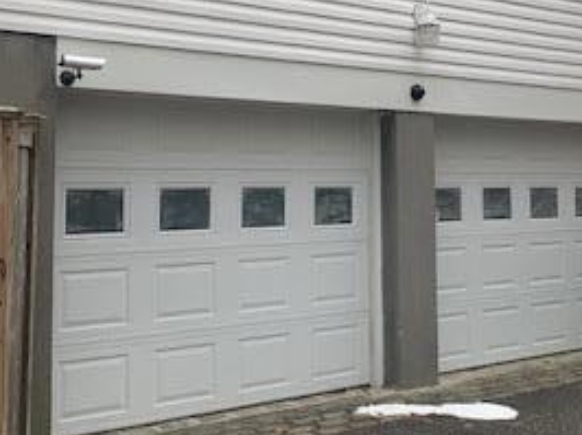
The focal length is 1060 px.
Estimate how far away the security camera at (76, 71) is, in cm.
625.0
